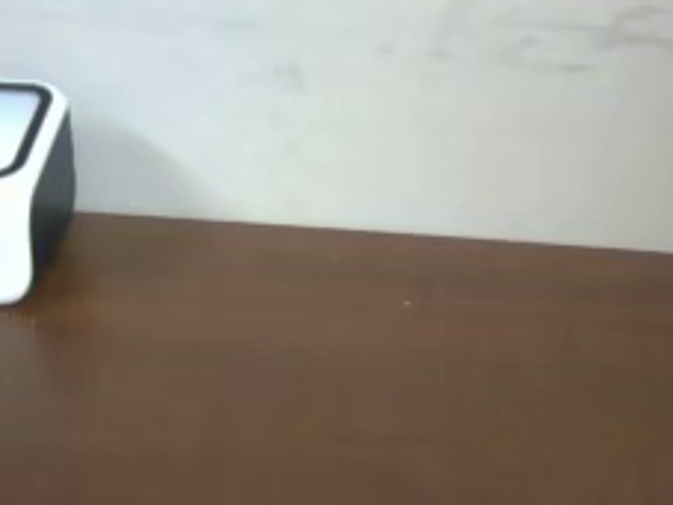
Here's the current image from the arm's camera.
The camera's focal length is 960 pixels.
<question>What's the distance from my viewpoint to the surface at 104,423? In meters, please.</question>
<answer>0.425 m.</answer>
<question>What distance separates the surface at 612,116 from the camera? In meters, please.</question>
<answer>Around 0.588 m.</answer>
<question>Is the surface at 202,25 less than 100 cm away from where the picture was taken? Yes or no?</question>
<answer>yes</answer>
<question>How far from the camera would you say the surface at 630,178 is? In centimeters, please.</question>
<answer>Approximately 60.2 cm.</answer>
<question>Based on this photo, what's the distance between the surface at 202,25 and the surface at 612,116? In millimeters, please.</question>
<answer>I get 255 mm.</answer>
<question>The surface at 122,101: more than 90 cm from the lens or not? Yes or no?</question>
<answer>no</answer>
